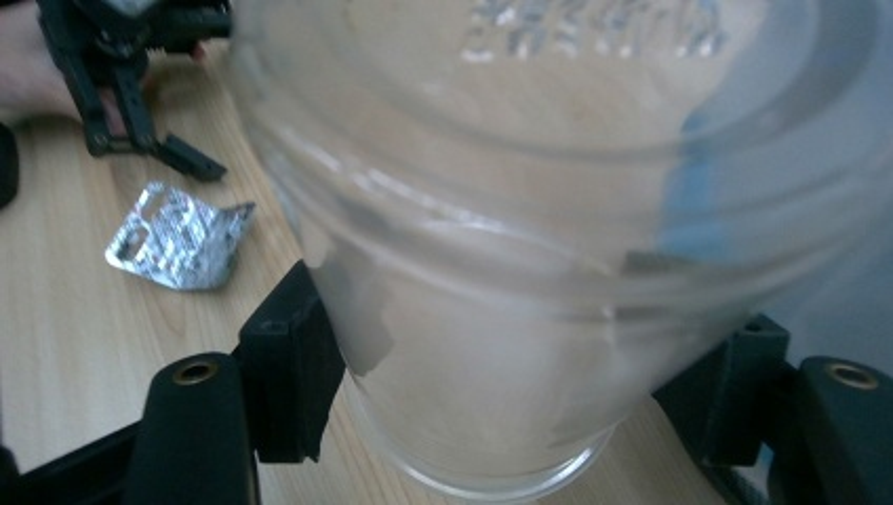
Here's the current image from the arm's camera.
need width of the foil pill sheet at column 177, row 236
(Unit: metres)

roughly 0.067 metres

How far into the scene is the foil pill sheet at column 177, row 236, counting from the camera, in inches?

roughly 10.9 inches

